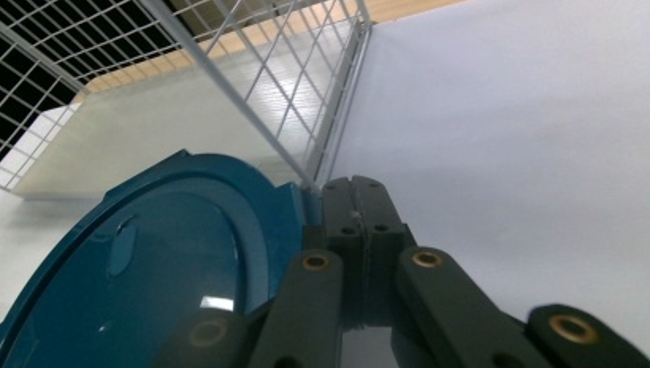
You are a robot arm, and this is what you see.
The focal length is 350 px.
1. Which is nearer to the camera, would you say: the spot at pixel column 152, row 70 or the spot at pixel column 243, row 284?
Looking at the spot at pixel column 152, row 70 and the spot at pixel column 243, row 284, what sits nearer the lens is the spot at pixel column 243, row 284.
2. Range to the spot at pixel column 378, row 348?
The range from the camera to the spot at pixel column 378, row 348 is 13.9 centimeters.
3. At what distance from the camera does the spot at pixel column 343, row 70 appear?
The depth of the spot at pixel column 343, row 70 is 23.1 centimeters.
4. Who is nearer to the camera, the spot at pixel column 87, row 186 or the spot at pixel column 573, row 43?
Of the spot at pixel column 87, row 186 and the spot at pixel column 573, row 43, the one in front from the camera's view is the spot at pixel column 573, row 43.
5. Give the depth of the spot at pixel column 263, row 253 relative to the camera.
The camera depth at the spot at pixel column 263, row 253 is 10.7 centimeters.
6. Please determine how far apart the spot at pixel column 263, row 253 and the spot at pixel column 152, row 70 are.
The spot at pixel column 263, row 253 and the spot at pixel column 152, row 70 are 36.5 centimeters apart.
